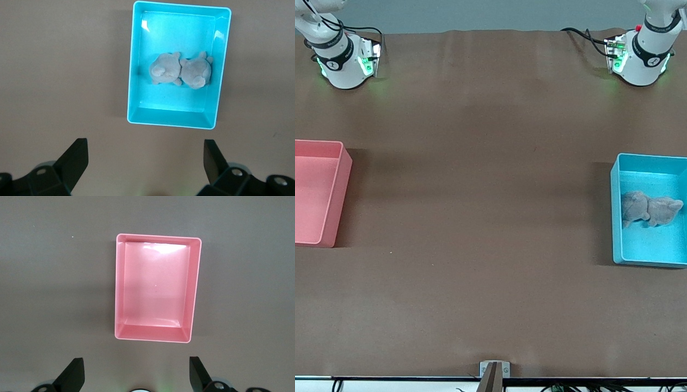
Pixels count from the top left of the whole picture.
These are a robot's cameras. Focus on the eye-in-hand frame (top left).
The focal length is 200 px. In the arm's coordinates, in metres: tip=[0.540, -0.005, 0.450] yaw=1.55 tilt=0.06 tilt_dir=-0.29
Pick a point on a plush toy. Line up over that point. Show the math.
Plush toy: pixel (193, 72)
Going straight down, the gripper lands at: (156, 77)
Error right in the picture ≈ 0.103 m
Error up in the picture ≈ 0.014 m
Picture right, in the arm's axes = (cos(yaw), sin(yaw)) = (cos(1.55), sin(1.55)) = (0.021, 1.000)
Picture up, in the arm's axes = (-sin(yaw), cos(yaw)) = (-1.000, 0.021)
Move = error right · picture right + error up · picture up = 0.103 · (0.021, 1.000) + 0.014 · (-1.000, 0.021) = (-0.012, 0.103) m
Target = tip + move = (0.540, -0.005) + (-0.012, 0.103) = (0.528, 0.098) m
Distance to move = √((-0.012)² + 0.103²) = 0.104 m
Lined up already (within 0.02 m)? 0.104 ≥ 0.02, so no
